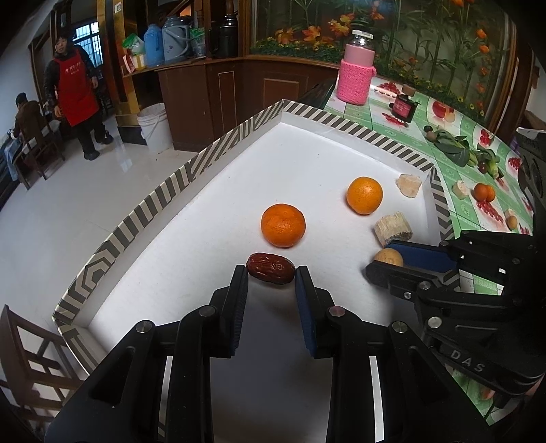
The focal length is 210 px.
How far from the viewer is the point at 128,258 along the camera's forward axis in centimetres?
12.0

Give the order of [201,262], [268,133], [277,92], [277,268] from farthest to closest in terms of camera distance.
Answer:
[277,92] → [268,133] → [201,262] → [277,268]

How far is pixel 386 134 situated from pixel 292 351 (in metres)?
0.375

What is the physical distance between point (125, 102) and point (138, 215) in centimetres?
206.3

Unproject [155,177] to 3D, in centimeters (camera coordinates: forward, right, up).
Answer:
(135.6, -84.1, 33.5)

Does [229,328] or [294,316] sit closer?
[229,328]

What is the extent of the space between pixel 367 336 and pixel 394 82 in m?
1.362

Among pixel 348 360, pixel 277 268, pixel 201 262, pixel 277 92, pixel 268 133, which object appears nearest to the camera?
pixel 348 360

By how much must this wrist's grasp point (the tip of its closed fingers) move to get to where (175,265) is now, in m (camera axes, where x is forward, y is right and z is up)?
(0.002, -0.065, 0.005)

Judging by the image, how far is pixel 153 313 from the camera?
4.32 inches

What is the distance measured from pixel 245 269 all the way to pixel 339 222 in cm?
9.6

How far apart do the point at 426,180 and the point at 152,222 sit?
0.308 m

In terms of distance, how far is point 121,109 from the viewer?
4.631 feet

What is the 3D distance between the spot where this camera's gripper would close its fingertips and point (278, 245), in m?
0.023

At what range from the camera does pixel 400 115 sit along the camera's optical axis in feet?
1.273

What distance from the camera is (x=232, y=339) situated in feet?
0.226

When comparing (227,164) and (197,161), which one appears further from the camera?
(227,164)

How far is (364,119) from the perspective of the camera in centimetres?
35.4

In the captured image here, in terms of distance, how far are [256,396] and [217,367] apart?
28 mm

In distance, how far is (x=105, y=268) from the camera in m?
0.101

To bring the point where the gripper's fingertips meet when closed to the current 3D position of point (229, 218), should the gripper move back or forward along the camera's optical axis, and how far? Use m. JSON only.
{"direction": "forward", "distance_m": 0.032}

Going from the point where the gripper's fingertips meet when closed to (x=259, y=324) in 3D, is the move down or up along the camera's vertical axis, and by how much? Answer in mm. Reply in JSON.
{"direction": "down", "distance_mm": 27}

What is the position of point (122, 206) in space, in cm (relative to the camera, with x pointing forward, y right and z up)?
(117.5, -101.0, 11.2)

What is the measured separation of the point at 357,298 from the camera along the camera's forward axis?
13.1 centimetres

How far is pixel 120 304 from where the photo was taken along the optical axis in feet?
0.352

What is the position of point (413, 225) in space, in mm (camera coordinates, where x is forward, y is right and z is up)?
(181, 147, -3)

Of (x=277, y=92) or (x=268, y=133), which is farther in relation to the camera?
(x=277, y=92)
